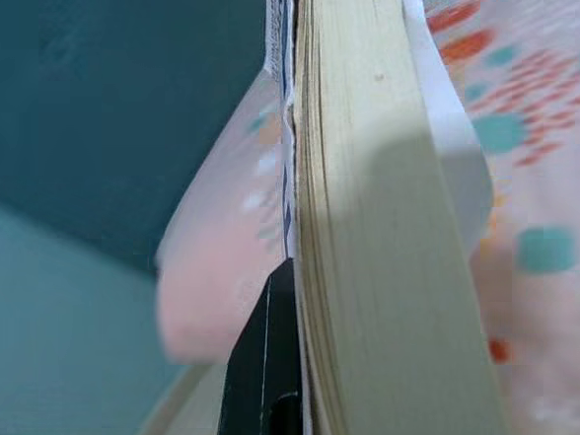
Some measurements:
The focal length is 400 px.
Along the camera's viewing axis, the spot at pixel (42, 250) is 32.3 inches out.
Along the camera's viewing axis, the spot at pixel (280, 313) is 3.1 inches out.
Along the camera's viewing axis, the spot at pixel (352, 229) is 2.8 inches out.
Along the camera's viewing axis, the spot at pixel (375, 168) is 2.9 inches out.
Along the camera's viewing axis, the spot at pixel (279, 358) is 2.8 inches out.
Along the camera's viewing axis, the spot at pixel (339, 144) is 3.0 inches out.
